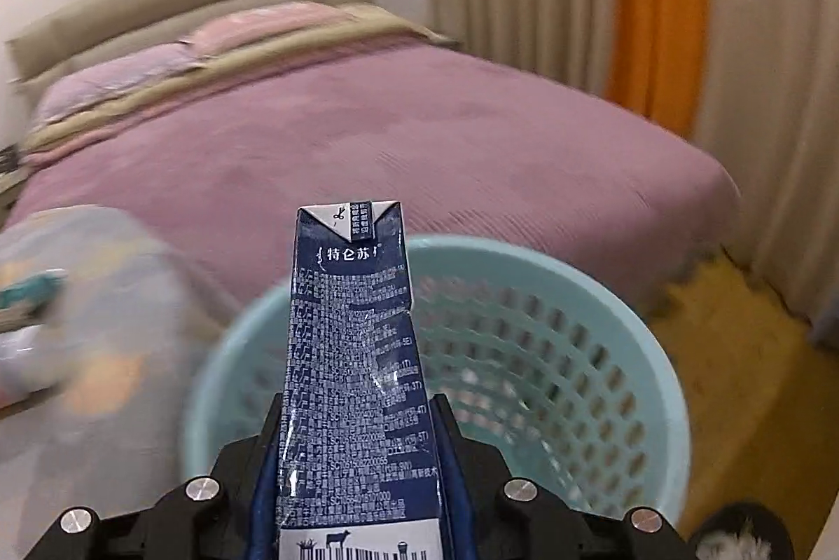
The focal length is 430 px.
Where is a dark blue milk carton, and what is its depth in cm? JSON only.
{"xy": [362, 553], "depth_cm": 7.4}
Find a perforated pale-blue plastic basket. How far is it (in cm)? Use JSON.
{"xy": [548, 369], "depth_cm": 30.1}
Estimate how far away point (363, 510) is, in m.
0.08
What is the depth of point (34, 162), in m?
1.17
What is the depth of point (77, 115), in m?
1.21
